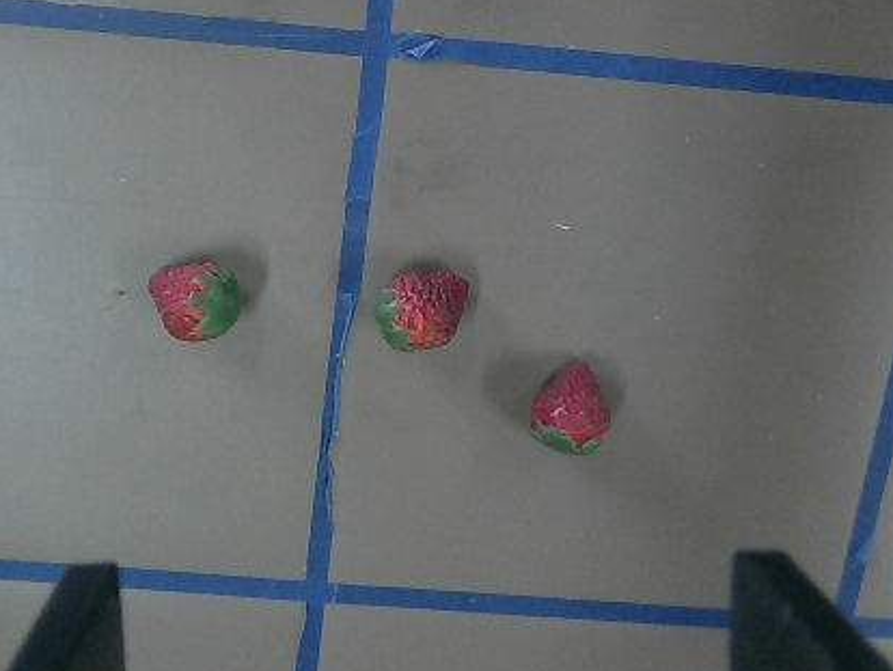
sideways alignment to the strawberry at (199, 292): 7 cm left
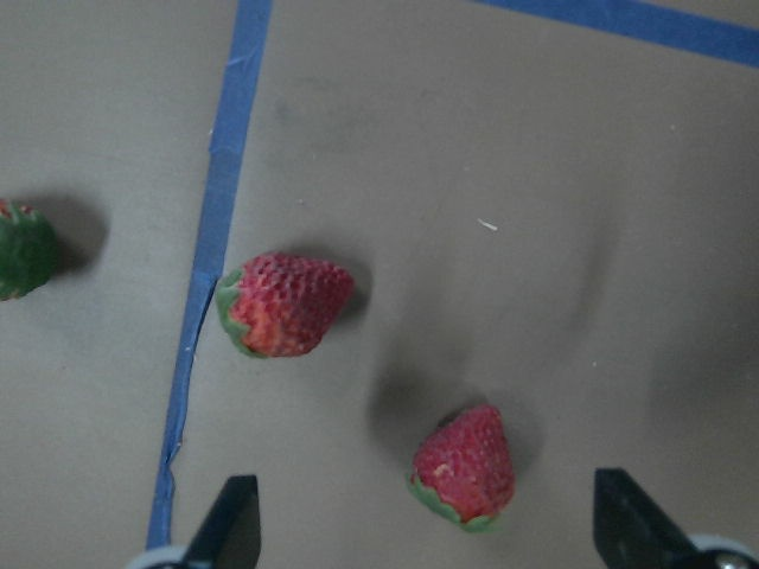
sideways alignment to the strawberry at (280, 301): 4 cm left
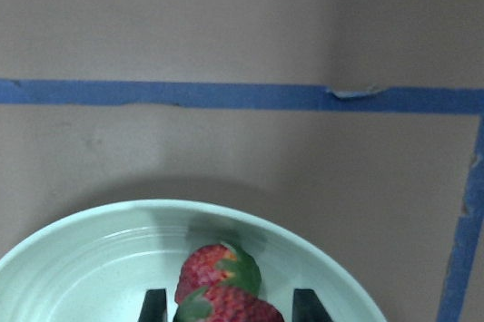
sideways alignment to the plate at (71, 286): 7 cm left
